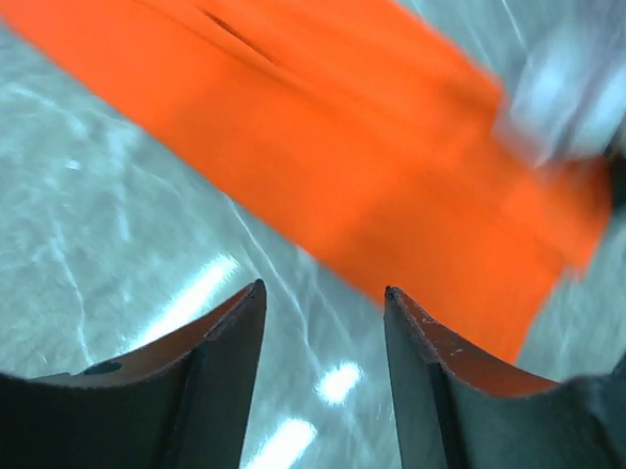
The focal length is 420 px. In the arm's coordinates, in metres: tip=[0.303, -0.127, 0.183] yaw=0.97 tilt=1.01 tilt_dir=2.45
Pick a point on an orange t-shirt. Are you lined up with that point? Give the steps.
Orange t-shirt: pixel (353, 146)
Going straight down, the gripper lands at: (300, 295)
Error right in the image: about 0.037 m
Error up in the image: about 0.115 m
Image right, in the arm's axes = (cos(yaw), sin(yaw)) = (cos(0.97), sin(0.97)) = (0.565, 0.825)
Image up, in the arm's axes = (-sin(yaw), cos(yaw)) = (-0.825, 0.565)
Move = error right * image right + error up * image up = 0.037 * (0.565, 0.825) + 0.115 * (-0.825, 0.565) = (-0.074, 0.095) m
New position = tip + move = (0.303, -0.127) + (-0.074, 0.095) = (0.229, -0.032) m
Distance to move = sqrt((-0.074)^2 + 0.095^2) = 0.120 m
Lined up (within 0.02 m)? 0.120 >= 0.02, so no
